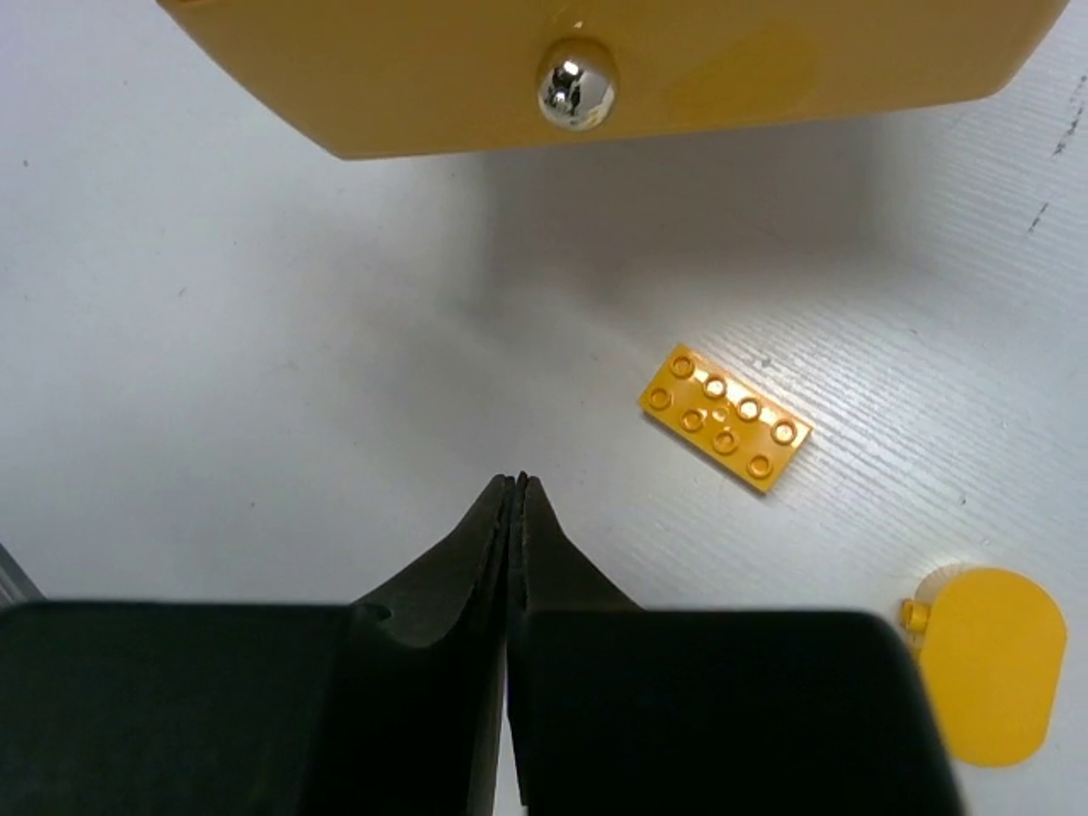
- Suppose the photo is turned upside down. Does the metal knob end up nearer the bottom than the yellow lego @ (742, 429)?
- yes
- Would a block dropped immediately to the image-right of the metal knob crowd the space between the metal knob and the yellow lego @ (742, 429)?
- yes
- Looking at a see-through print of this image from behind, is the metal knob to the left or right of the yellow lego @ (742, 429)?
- right
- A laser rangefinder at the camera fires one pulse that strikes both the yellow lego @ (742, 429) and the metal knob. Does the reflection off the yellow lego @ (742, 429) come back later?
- yes
